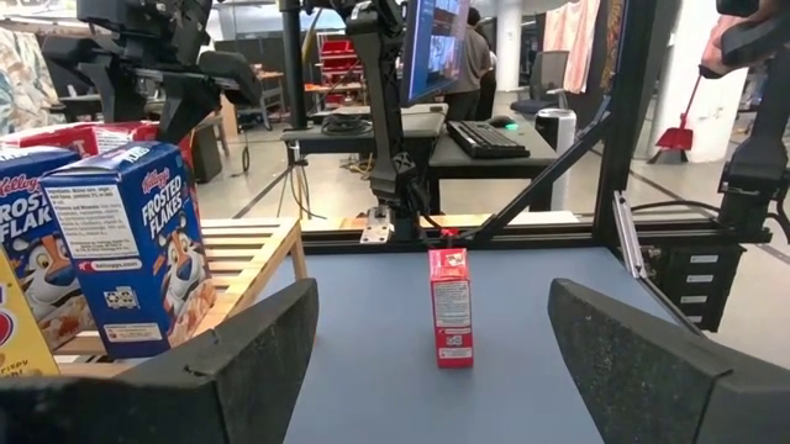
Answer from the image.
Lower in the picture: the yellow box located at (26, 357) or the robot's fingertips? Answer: the yellow box located at (26, 357)
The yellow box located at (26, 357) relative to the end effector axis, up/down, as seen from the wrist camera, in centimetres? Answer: down: 5.9 cm
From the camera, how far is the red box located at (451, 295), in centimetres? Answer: 41.5 cm
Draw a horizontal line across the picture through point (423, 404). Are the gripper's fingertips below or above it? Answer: above
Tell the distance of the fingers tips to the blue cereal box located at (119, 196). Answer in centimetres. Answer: 18.7 cm
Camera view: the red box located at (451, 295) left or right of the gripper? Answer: right
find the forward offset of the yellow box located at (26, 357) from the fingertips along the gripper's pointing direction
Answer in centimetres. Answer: 4.7 cm
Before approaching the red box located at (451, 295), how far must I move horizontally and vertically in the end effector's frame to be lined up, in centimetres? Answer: right: 4.4 cm; down: 15.4 cm
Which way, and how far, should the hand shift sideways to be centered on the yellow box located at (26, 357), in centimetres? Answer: left: 17.4 cm
